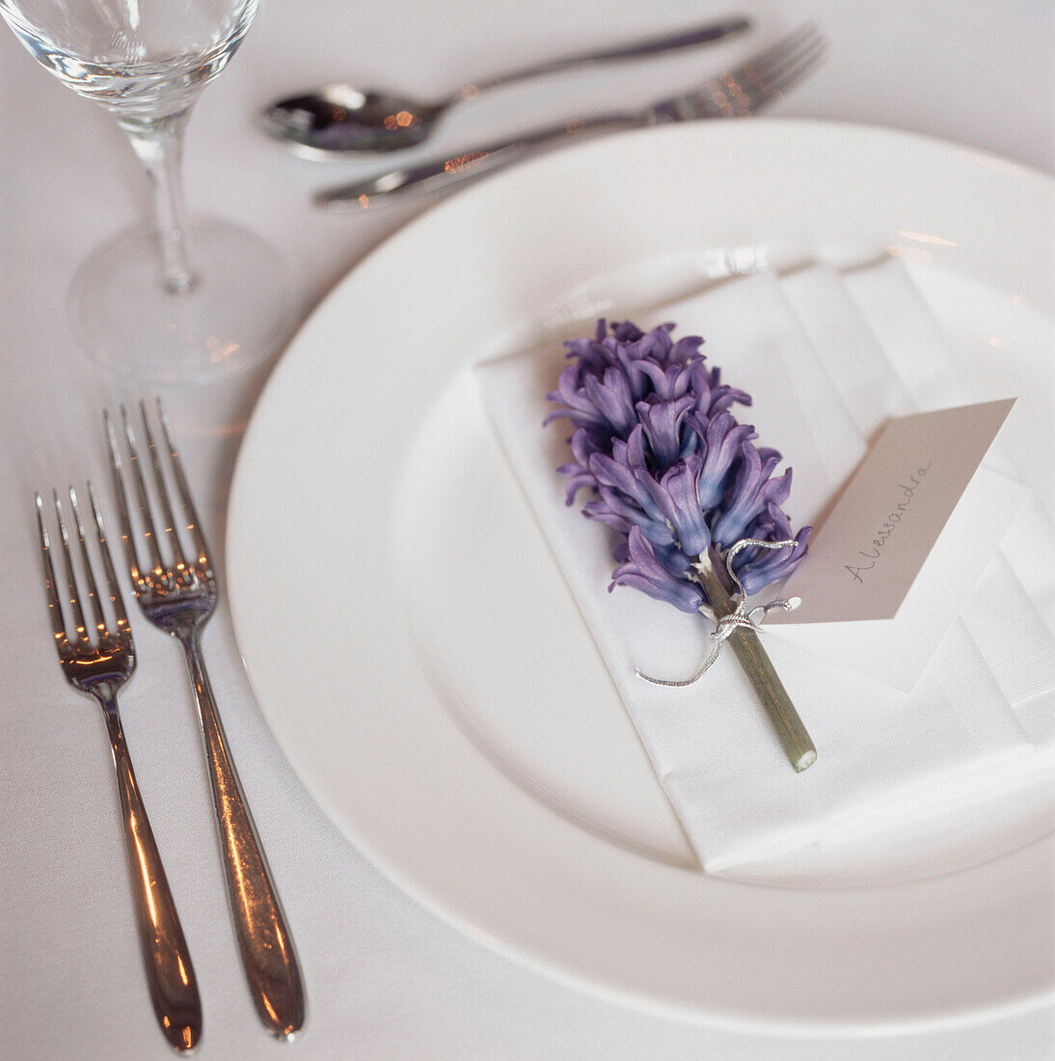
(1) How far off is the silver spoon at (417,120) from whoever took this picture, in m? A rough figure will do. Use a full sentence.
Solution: Measured from the camera, the silver spoon at (417,120) is 0.55 m away.
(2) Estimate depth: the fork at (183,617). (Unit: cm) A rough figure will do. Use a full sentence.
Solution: Looking through the camera, the fork at (183,617) is about 43 cm away.
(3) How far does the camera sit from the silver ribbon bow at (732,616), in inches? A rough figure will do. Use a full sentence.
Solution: Seen from the camera, the silver ribbon bow at (732,616) lies at a depth of 16 in.
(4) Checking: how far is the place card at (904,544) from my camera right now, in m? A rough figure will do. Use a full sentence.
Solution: The place card at (904,544) sits 0.41 m from the camera.
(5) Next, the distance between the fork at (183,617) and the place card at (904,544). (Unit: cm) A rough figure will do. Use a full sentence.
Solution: A string stretched from the fork at (183,617) to the place card at (904,544) would measure 21 cm.
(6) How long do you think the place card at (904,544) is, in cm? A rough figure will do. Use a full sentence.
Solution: The estimate for the length of the place card at (904,544) is 9 cm.
